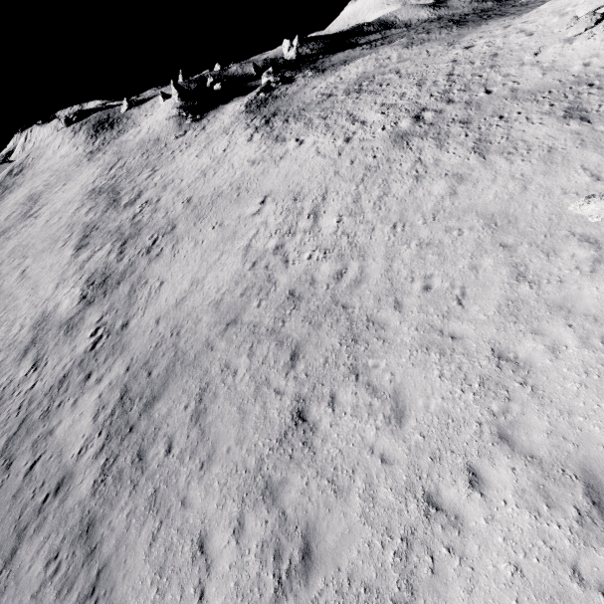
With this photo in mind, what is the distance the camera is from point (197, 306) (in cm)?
1584

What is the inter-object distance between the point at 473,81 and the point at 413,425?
73.8ft

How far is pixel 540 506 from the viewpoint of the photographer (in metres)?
6.16

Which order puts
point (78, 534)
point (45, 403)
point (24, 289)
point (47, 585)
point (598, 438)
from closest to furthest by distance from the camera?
1. point (598, 438)
2. point (47, 585)
3. point (78, 534)
4. point (45, 403)
5. point (24, 289)

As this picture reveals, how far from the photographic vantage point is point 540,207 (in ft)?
38.2

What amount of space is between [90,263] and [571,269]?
91.8 feet

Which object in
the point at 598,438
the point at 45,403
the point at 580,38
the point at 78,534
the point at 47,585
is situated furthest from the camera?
the point at 580,38

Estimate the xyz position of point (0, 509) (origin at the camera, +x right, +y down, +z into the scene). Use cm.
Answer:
(-1039, 717, 1072)

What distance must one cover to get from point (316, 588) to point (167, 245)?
20.2 meters

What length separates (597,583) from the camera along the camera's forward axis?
5.19 metres

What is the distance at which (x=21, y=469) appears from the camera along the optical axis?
11.8 m

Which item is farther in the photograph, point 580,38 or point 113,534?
point 580,38

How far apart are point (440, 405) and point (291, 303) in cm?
722

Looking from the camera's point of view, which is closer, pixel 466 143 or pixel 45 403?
pixel 45 403

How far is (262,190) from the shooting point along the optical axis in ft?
73.3

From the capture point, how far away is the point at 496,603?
5.54 m

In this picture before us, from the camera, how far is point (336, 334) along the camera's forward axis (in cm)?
1162

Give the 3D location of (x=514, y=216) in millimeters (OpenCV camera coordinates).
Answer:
(7833, -3143, 11876)

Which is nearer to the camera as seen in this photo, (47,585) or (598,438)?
(598,438)

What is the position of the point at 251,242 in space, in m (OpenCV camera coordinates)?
(-2.92, -3.41, 18.27)

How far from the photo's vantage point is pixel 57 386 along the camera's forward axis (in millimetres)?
14875

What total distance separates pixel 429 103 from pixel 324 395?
2062cm

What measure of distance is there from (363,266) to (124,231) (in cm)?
2147
